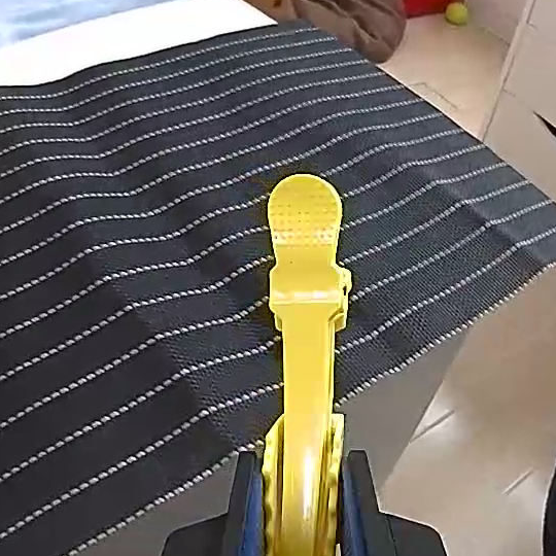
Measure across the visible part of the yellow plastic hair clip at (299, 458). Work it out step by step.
Real size ≈ 1.6 cm
Edge pixels: (259, 457), (340, 460)
Apparent size = √((340 - 259)² + (460 - 457)²) = 81 px
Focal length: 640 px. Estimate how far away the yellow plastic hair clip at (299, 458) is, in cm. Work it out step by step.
Distance from the camera = focal length × real size / apparent size = 640 × 1.6 / 81 = 12.6 cm
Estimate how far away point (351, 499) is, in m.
0.106
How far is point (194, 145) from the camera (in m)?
0.358
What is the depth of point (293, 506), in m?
0.115
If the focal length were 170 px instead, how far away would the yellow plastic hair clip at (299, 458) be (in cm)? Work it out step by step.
Distance from the camera = focal length × real size / apparent size = 170 × 1.6 / 81 = 3.4 cm
